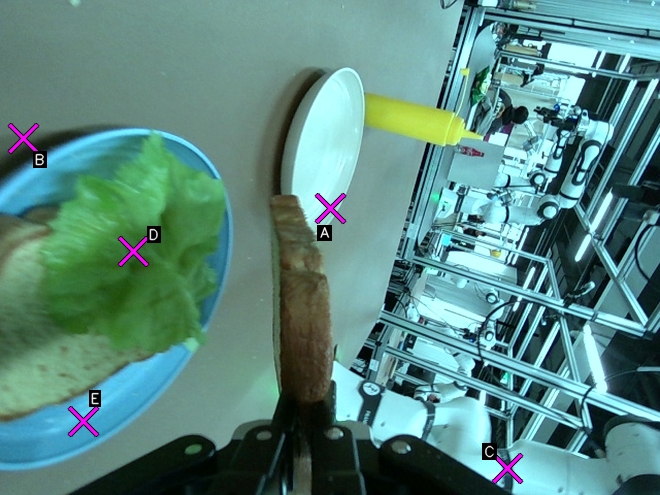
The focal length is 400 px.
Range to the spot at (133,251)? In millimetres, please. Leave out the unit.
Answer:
215
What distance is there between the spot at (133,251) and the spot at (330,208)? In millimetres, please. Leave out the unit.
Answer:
380
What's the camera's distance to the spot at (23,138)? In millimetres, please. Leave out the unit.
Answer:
186
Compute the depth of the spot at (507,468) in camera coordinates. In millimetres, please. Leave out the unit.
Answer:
848
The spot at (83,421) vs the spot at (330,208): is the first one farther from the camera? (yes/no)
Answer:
No.
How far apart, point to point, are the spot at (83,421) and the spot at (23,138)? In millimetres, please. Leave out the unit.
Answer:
179
